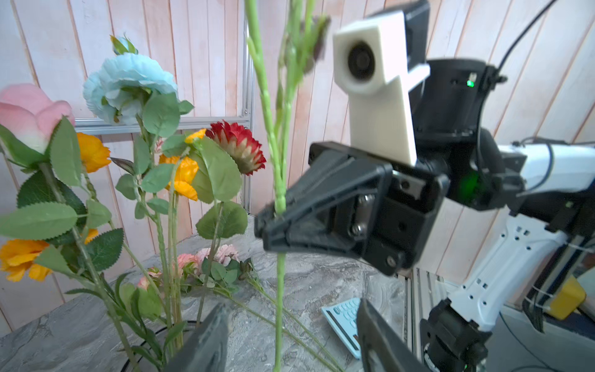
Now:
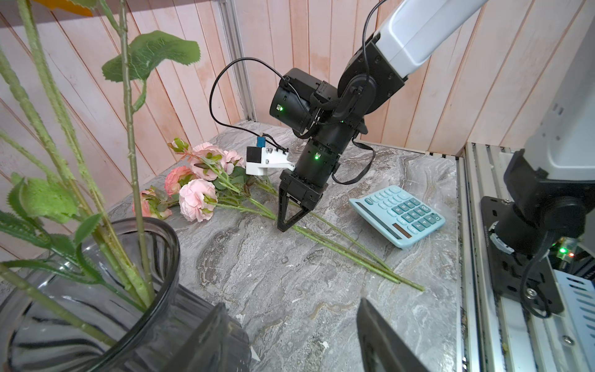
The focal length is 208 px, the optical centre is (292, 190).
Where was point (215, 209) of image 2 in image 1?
[208, 297]
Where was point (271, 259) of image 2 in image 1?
[252, 355]
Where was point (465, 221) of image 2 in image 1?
[408, 339]
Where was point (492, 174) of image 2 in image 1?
[429, 298]
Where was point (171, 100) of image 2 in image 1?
hidden
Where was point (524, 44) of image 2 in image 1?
[440, 210]
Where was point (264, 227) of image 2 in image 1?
[249, 322]
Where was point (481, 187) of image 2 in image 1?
[421, 309]
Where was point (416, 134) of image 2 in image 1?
hidden
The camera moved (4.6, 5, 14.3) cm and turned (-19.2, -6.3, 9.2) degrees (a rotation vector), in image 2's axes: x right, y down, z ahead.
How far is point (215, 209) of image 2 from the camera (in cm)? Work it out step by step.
In image 1: (208, 297)
Lens distortion: small, but non-square pixels can throw off triangulation
Depth by eye: about 46.2 cm
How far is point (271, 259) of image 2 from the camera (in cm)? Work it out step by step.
In image 1: (252, 355)
Lens distortion: small, but non-square pixels can throw off triangulation
Depth by eye: about 36.3 cm
